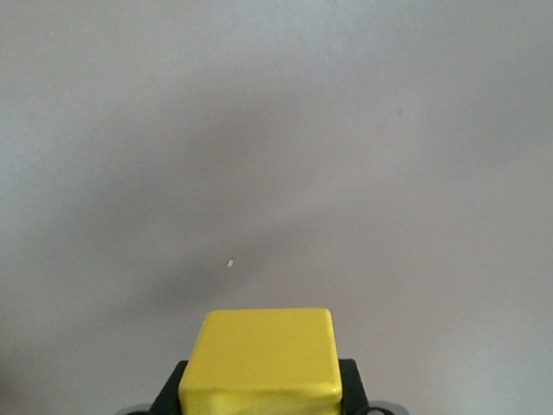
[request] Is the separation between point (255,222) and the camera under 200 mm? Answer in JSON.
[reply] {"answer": false}
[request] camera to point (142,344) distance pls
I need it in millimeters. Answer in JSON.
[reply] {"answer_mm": 417}
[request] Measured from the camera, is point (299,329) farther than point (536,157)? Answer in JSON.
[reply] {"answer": false}
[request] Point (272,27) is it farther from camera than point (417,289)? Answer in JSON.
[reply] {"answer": false}
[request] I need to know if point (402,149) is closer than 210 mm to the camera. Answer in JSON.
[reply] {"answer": false}
